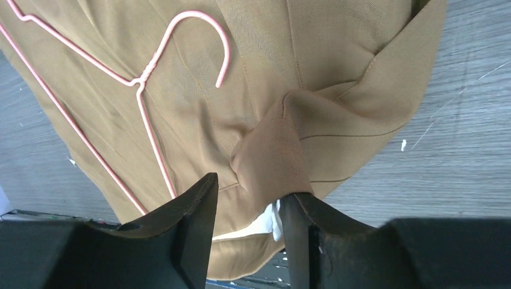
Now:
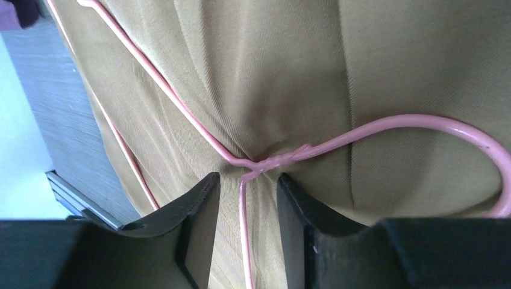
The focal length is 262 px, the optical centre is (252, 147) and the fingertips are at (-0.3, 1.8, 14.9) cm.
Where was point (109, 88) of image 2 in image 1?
[49, 69]
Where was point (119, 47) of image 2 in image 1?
[52, 39]
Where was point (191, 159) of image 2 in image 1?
[111, 98]
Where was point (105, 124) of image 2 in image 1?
[51, 109]
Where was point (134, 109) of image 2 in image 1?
[69, 79]
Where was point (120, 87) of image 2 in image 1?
[56, 66]
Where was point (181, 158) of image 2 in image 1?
[105, 101]
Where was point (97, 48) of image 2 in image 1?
[37, 44]
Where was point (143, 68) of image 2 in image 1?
[68, 48]
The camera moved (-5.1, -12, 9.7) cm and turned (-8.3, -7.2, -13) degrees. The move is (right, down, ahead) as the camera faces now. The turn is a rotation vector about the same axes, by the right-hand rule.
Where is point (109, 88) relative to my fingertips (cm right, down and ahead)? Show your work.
Match in image 1: (49, 69)
Lens distortion: small
Corrected for the turn = (49, 69) rotated by (8.3, 7.2, 13) degrees = (112, -6)
Parallax in y = -6 − 88 = -94 px
Pixels from centre = -6 − 147 = -153 px
Depth = (focal length × move down − pixels from centre × move ahead) ÷ parallax = (262 × (-12) − (-153) × 9.7) ÷ (-94) = (-3144 − (-1484.1)) ÷ (-94) = -1659.9 ÷ (-94) = 17.7 cm
Right of the camera = (x − centre x) × depth ÷ focal length = (109 − 252) × 17.7 ÷ 262 = -9.7 cm
Down from the camera = (y − centre y) × depth ÷ focal length = (88 − 147) × 17.7 ÷ 262 = -4.0 cm
Offset = (right, down, depth) − fingertips = (-9.7, -4.0, 17.7) − (-0.3, 1.8, 14.9) = (-9.4, -5.8, 2.8) cm
Would the fingertips close on that exact spot? no
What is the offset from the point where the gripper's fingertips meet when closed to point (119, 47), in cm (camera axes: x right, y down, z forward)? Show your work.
Match in image 1: (52, 39)
Lens distortion: small
Corrected for the turn = (52, 39) rotated by (8.3, 7.2, 13) degrees = (118, -37)
Parallax in y = -37 − 47 = -84 px
Pixels from centre = -37 − 147 = -184 px
Depth = (focal length × move down − pixels from centre × move ahead) ÷ parallax = (262 × (-12) − (-184) × 9.7) ÷ (-84) = (-3144 − (-1784.8)) ÷ (-84) = -1359.2 ÷ (-84) = 16.2 cm
Right of the camera = (x − centre x) × depth ÷ focal length = (119 − 252) × 16.2 ÷ 262 = -8.2 cm
Down from the camera = (y − centre y) × depth ÷ focal length = (47 − 147) × 16.2 ÷ 262 = -6.2 cm
Offset = (right, down, depth) − fingertips = (-8.2, -6.2, 16.2) − (-0.3, 1.8, 14.9) = (-7.9, -8.0, 1.3) cm
Would the fingertips close on that exact spot? no
